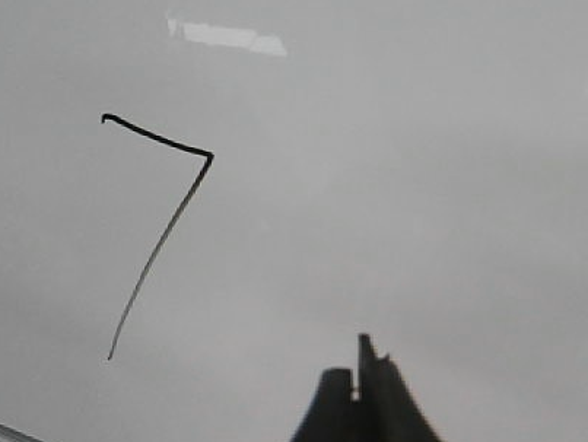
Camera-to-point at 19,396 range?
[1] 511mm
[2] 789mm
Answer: [1]
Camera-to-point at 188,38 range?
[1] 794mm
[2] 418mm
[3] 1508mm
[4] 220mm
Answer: [2]
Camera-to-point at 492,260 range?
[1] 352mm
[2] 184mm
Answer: [1]
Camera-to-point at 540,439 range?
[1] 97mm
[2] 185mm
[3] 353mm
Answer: [3]
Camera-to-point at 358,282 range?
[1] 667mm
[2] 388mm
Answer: [2]
